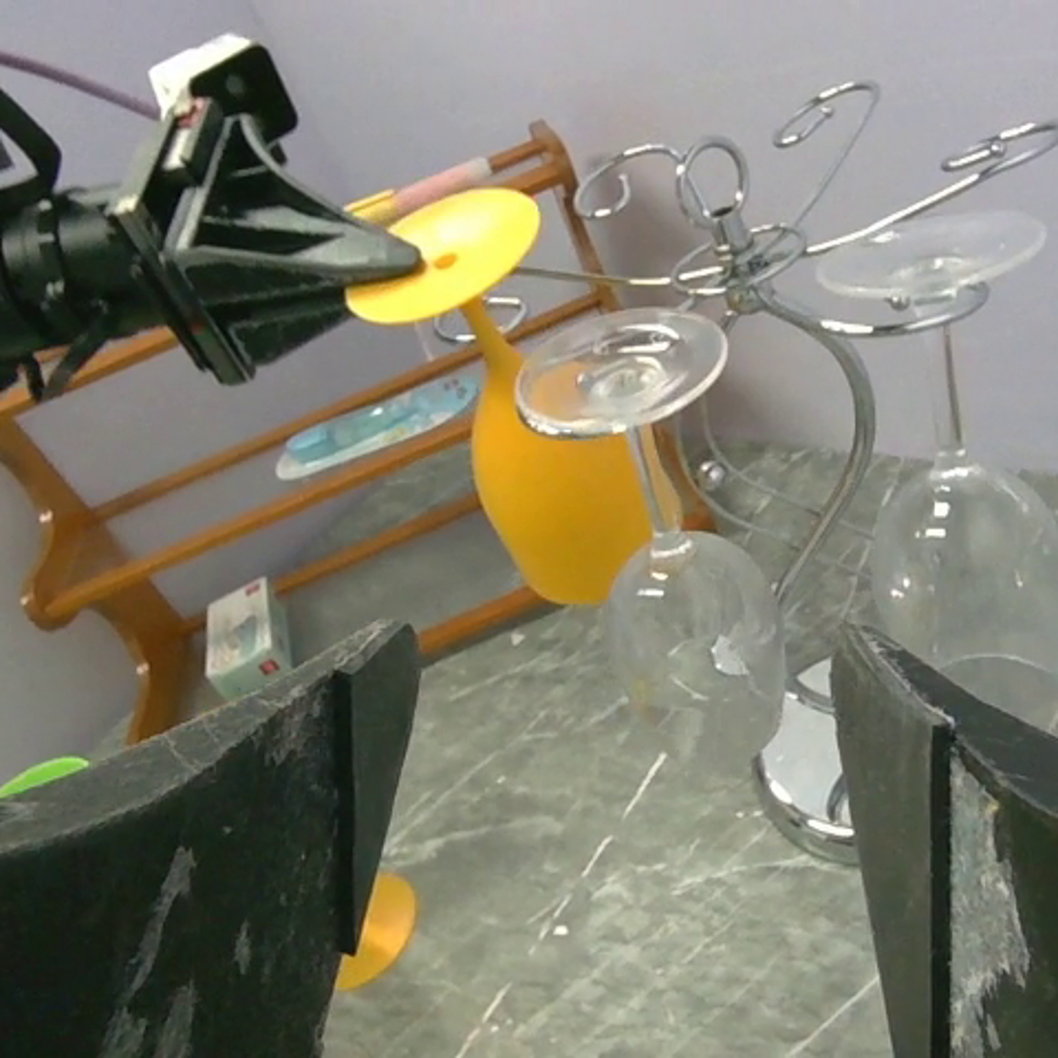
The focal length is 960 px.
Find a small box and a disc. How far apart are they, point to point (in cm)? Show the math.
Small box: at (250, 644), depth ≈ 76.5 cm
Disc: at (470, 232), depth ≈ 34.7 cm
Difference in the image plane ≈ 33.0 cm
Depth difference = 76.5 - 34.7 = 41.8 cm
Distance = √(difference in the image plane² + depth difference²) = √(33.0² + 41.8²) = 53.3 cm
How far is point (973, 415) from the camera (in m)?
0.721
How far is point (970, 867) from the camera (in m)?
0.084
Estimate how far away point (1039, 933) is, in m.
0.069
